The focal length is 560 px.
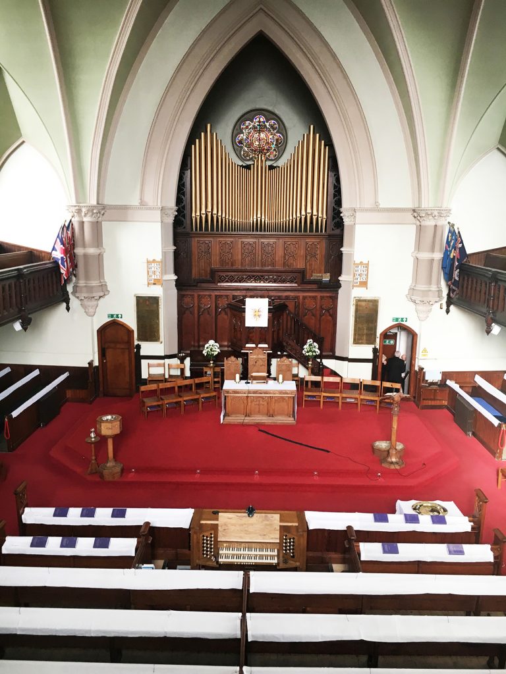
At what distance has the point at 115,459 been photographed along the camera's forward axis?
1223 cm

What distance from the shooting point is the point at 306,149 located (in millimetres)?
16516

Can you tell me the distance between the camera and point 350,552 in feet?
27.7

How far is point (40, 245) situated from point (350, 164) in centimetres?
972

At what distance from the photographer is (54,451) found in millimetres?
12789

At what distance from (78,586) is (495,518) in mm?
7735

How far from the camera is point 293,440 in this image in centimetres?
1310

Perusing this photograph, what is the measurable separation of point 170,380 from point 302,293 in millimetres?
4842

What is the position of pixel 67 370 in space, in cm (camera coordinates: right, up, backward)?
(-553, -101, -1658)

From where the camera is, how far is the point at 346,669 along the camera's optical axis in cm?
625

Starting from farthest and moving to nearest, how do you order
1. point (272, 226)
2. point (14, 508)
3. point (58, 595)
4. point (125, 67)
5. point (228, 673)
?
point (272, 226), point (125, 67), point (14, 508), point (58, 595), point (228, 673)

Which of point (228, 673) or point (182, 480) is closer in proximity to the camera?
point (228, 673)

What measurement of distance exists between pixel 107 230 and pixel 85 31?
5.09 metres

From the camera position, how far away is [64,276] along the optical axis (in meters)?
15.0

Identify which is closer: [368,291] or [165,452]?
[165,452]

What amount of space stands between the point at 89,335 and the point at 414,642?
40.1ft

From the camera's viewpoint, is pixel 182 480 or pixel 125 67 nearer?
pixel 182 480

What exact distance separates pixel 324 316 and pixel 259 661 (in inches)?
451

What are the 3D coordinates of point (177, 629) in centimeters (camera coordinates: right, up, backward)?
(-90, -350, -665)

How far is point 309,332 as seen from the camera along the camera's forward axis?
675 inches

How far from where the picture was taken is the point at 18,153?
665 inches

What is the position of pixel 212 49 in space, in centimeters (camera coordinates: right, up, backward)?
(-110, 780, -1508)

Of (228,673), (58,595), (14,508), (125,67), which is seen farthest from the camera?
(125,67)
